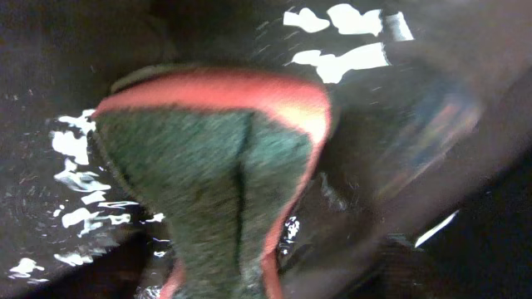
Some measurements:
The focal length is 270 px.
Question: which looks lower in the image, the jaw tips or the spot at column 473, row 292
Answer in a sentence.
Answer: The spot at column 473, row 292 is lower in the image.

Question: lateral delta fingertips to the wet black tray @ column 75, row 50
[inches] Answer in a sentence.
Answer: The left-right offset of the wet black tray @ column 75, row 50 with respect to the end effector is 1.8 inches left.

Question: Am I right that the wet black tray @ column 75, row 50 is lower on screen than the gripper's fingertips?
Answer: No.

